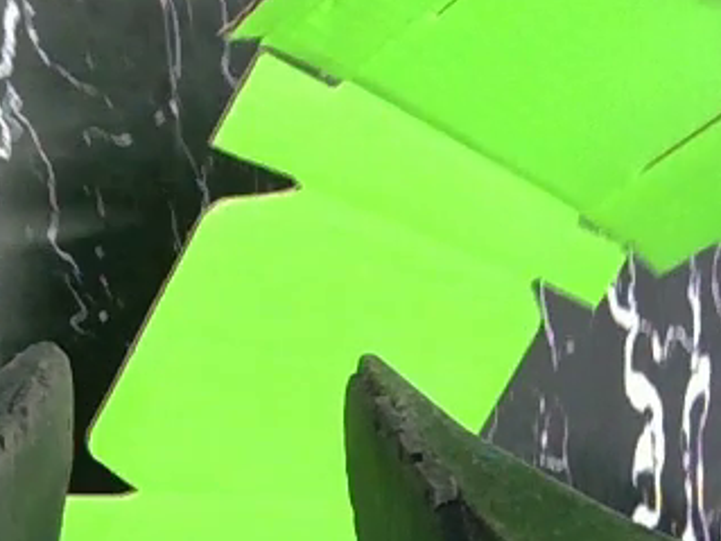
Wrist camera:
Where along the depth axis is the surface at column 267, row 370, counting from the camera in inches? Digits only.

9.2

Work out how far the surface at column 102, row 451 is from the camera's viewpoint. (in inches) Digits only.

8.3

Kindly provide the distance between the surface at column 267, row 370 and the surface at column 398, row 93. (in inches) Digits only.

2.8

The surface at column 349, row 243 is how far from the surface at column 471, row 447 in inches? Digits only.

5.1

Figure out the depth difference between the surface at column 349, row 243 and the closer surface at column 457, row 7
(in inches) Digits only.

1.4

